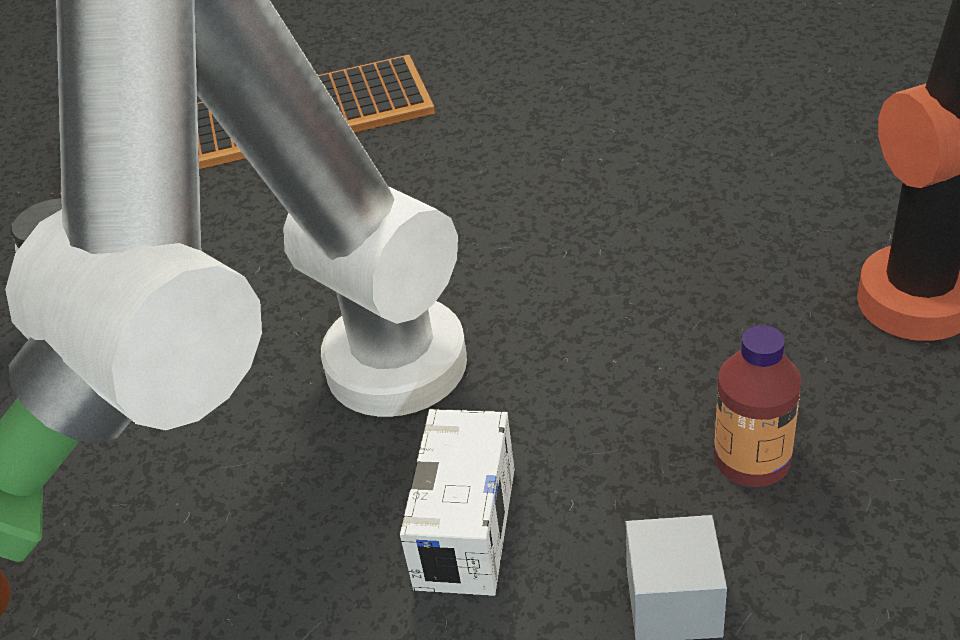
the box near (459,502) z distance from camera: 32.0 inches.
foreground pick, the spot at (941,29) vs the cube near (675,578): The cube near (675,578).
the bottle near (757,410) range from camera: 32.5 inches.
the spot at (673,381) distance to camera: 38.4 inches.
